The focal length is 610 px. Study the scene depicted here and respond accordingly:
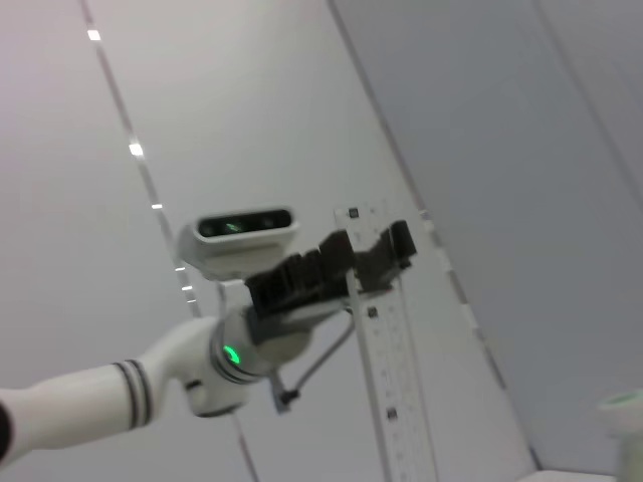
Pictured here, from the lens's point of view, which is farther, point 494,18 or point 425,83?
point 425,83

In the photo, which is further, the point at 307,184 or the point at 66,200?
the point at 307,184

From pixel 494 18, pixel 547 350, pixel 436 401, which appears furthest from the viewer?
pixel 436 401

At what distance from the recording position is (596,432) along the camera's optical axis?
0.779 metres

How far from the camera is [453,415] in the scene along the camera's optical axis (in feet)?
3.007

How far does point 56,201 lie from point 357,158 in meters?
0.455

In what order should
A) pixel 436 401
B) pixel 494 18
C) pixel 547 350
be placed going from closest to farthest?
pixel 494 18 → pixel 547 350 → pixel 436 401

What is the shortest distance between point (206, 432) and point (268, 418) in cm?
8.6

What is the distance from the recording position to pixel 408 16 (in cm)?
86.2

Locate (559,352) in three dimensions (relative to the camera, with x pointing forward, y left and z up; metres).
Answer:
(0.796, -0.300, -0.144)

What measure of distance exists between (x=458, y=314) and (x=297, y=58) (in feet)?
1.630

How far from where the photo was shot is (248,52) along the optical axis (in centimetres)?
99.8

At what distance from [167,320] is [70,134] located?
0.300 meters

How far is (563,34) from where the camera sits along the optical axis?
62.9cm

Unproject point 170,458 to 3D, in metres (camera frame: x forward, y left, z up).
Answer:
(0.814, 0.209, -0.287)

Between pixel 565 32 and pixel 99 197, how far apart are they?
2.047ft

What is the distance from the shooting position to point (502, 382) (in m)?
0.938

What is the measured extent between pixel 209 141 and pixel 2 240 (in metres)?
0.318

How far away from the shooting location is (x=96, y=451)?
0.797 m

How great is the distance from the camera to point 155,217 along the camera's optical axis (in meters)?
0.871

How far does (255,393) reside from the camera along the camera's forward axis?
856 mm

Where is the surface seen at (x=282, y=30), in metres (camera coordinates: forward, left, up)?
(1.026, 0.075, 0.356)
